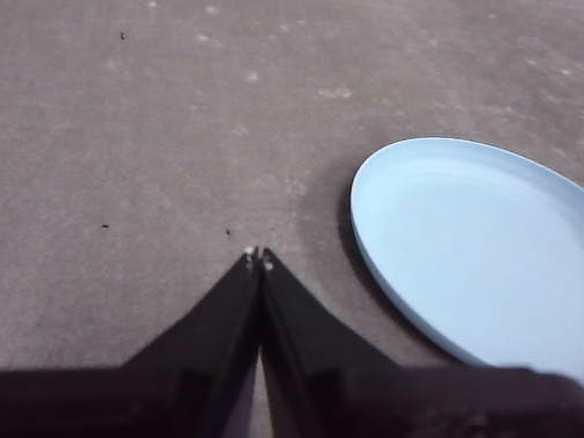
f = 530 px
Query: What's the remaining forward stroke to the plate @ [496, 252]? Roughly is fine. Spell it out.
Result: Eight inches
